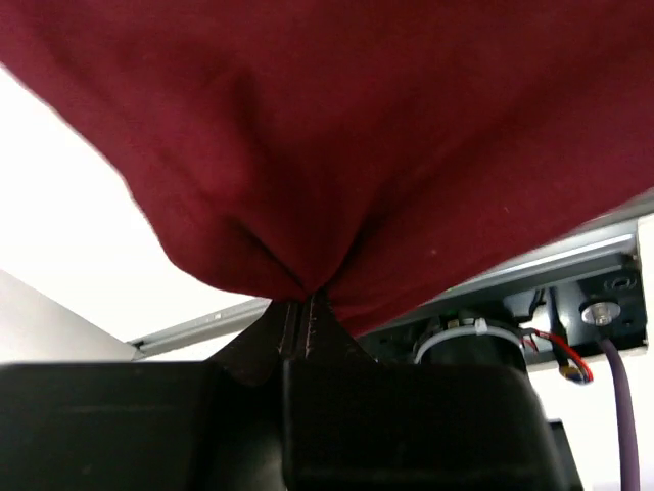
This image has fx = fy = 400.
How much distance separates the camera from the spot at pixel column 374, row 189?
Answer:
roughly 16.7 cm
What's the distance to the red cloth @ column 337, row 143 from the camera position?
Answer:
roughly 15.9 cm
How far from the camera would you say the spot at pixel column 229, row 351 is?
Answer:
roughly 8.5 cm
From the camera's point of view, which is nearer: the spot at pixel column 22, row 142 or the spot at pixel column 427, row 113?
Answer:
the spot at pixel column 427, row 113
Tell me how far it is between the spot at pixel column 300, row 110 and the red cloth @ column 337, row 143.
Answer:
roughly 1.9 cm
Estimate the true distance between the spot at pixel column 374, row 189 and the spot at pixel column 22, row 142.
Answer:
roughly 17.2 cm
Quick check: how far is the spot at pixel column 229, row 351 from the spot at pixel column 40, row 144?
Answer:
roughly 17.5 cm
